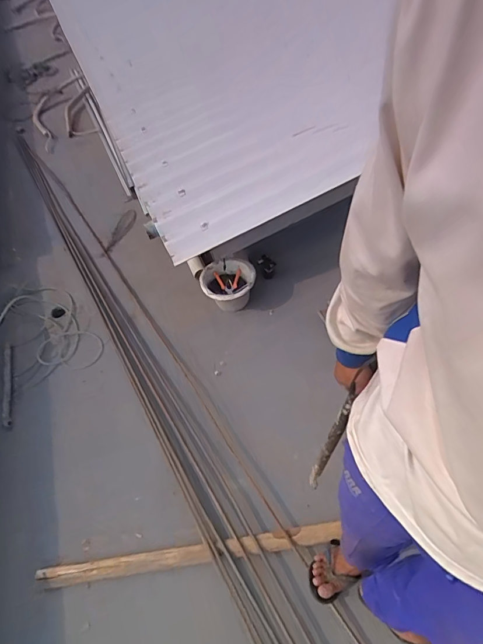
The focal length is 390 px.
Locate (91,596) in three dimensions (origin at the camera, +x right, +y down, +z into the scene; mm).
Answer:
(-432, 793, 1132)

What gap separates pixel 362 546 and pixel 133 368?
3.894 ft

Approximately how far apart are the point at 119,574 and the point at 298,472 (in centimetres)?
62.5

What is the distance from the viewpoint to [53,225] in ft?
7.57

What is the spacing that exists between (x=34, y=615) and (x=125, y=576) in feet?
0.82

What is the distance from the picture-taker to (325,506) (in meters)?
1.28

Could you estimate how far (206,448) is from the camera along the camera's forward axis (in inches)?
53.79

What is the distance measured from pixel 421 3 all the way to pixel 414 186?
8.6 cm

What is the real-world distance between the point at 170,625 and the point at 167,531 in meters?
0.24

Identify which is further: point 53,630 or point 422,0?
point 53,630

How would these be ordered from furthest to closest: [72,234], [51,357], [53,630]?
[72,234] → [51,357] → [53,630]

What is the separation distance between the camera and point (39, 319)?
184.1 cm

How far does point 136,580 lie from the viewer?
1.15 m

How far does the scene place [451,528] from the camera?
0.43 meters

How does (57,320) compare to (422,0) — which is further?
(57,320)

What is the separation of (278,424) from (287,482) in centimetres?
20.2

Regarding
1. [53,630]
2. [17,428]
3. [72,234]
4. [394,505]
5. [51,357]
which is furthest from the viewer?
[72,234]

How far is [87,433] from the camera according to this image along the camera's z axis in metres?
1.57

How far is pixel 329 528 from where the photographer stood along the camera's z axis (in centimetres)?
117.6

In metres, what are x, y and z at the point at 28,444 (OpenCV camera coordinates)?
(-0.803, 0.460, 1.476)

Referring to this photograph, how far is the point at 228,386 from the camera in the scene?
1.54 metres

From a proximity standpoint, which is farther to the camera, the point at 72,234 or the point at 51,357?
the point at 72,234

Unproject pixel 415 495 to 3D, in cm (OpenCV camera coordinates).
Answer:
(19.9, 19.9, 45.0)
